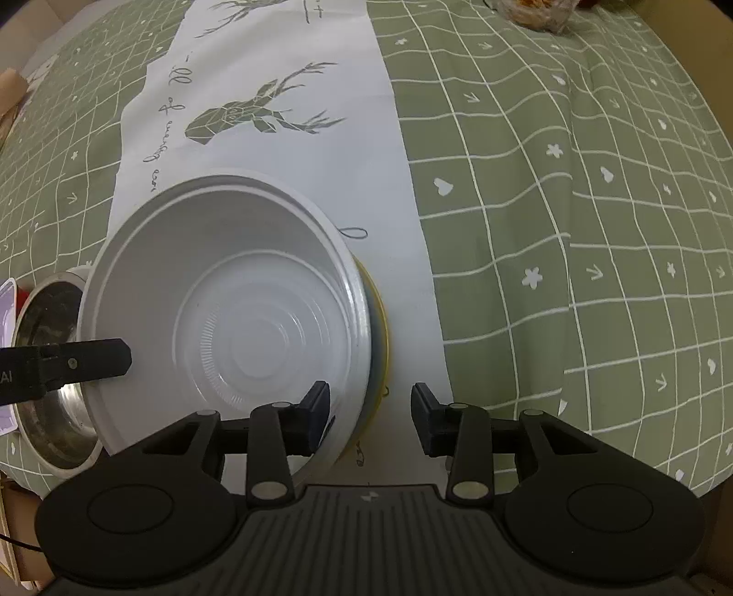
The spot at pixel column 471, row 308 from the spot at pixel column 105, row 135, distance, in centimetres?
42.0 centimetres
Looking at this photo, what's the depth of the spot at pixel column 507, row 102, in centimetres?
25.5 centimetres
From this vantage point, how far off is the spot at pixel column 605, row 70, in centimetres?
26.3 centimetres
How far does the spot at pixel column 605, row 70 sit from the spot at pixel column 163, row 65, in centimetres?
54.0 centimetres
Could you tell me how far apart the spot at pixel column 376, row 206 and the spot at pixel column 549, row 189 really are, in centimetres?
12.7 centimetres
